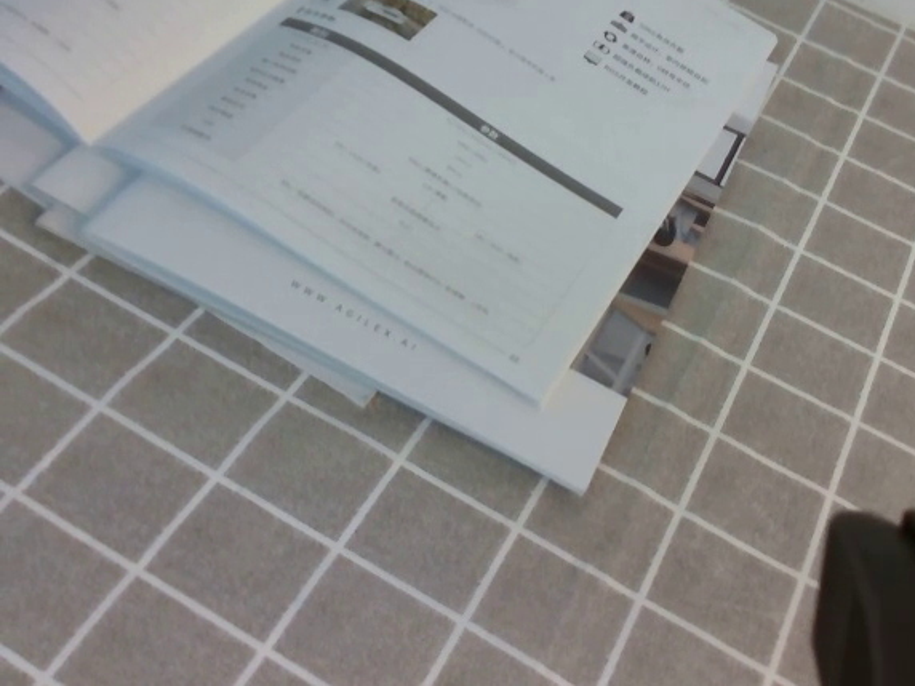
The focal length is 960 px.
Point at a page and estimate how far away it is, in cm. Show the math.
Position in the image: (471, 135)
Endpoints: (301, 3), (656, 226)
Size in pixels = √((656 - 301)² + (226 - 3)²) = 419 px
Physical size ≈ 20.0 cm
Distance from the camera = focal length × physical size / size in pixels = 960 × 20.0 / 419 = 45.8 cm
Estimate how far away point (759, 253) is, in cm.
44.7
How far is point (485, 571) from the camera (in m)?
0.329
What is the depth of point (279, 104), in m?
0.412
